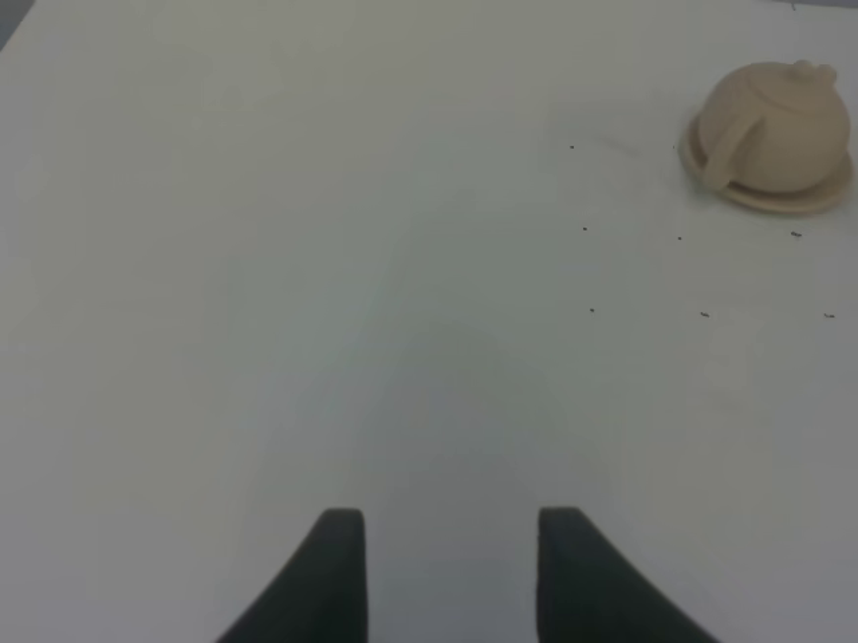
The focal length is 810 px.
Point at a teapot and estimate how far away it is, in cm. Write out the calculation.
Pixel: (778, 127)
Edges: (769, 64), (777, 192)
Size in the image = √((777 - 769)² + (192 - 64)²) = 128 px
True size ≈ 6.7 cm
Distance = focal length · true size / size in the image = 810 · 6.7 / 128 = 42.4 cm
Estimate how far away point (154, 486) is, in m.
0.348
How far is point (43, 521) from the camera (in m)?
0.338
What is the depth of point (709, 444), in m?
0.366
